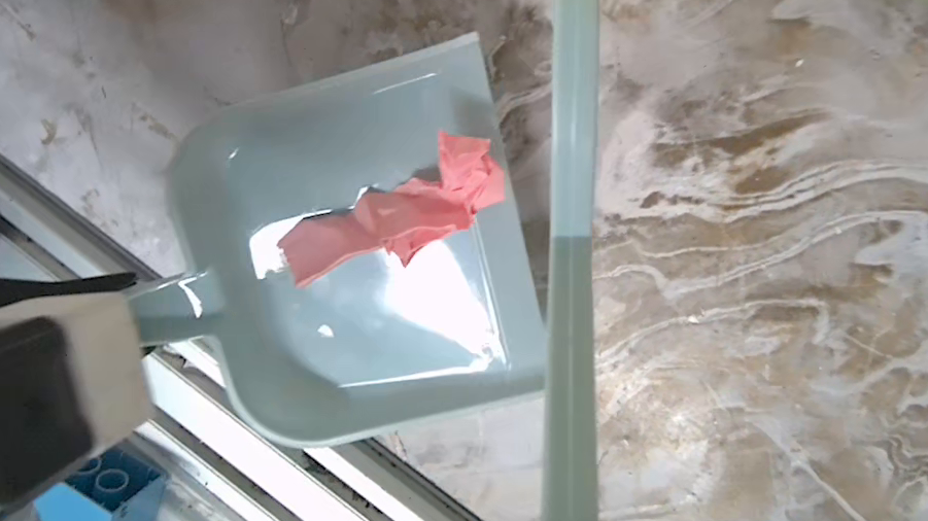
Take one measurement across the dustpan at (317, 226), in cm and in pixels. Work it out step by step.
Physical size: about 12.2 cm
Opposite edges: (284, 91), (370, 435)
Size in pixels = sqrt((370 - 284)^2 + (435 - 91)^2) = 355 px
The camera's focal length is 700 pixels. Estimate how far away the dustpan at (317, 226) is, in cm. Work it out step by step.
Distance from the camera = focal length * physical size / size in pixels = 700 * 12.2 / 355 = 24.1 cm
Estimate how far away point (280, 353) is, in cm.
26.1
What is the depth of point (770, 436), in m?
0.284
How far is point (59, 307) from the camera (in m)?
0.153
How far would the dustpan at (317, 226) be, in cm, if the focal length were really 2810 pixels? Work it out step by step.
Distance from the camera = focal length * physical size / size in pixels = 2810 * 12.2 / 355 = 96.6 cm
